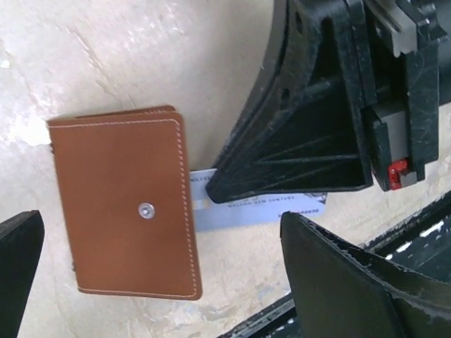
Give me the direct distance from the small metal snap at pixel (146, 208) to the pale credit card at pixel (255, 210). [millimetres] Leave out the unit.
68

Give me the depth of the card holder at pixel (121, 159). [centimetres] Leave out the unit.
21.5

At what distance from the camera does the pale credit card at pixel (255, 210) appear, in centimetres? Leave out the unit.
24.2

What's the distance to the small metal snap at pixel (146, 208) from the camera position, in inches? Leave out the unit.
8.6

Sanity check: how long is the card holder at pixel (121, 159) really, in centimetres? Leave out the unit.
10.6

